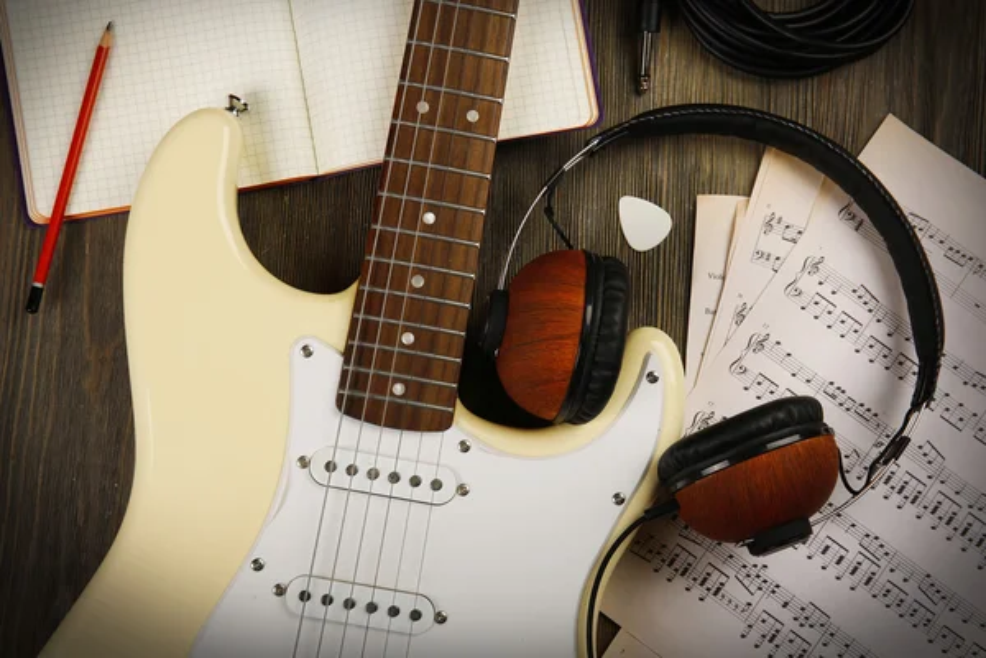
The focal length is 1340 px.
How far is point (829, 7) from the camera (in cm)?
72.5
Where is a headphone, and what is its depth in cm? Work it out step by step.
Pixel: (741, 448)
Endpoints: (511, 247), (899, 454)
Apparent size = √((899 - 511)² + (454 - 247)²) = 440 px
Physical size ≈ 20.0 cm
Distance = focal length × physical size / apparent size = 1340 × 20.0 / 440 = 60.9 cm
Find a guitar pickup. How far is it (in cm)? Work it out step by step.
Pixel: (360, 606)
Endpoints: (286, 593), (434, 617)
Apparent size = √((434 - 286)² + (617 - 593)²) = 150 px
Physical size ≈ 6.9 cm
Distance = focal length × physical size / apparent size = 1340 × 6.9 / 150 = 61.6 cm
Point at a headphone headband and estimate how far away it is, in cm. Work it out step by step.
Pixel: (852, 186)
Endpoints: (651, 111), (944, 341)
Apparent size = √((944 - 651)² + (341 - 111)²) = 372 px
Physical size ≈ 19.0 cm
Distance = focal length × physical size / apparent size = 1340 × 19.0 / 372 = 68.4 cm
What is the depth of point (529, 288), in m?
0.621
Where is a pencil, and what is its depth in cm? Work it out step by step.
Pixel: (68, 173)
Endpoints: (28, 311), (110, 22)
Apparent size = √((110 - 28)² + (311 - 22)²) = 300 px
Physical size ≈ 15.7 cm
Distance = focal length × physical size / apparent size = 1340 × 15.7 / 300 = 70.1 cm
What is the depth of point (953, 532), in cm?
72.1
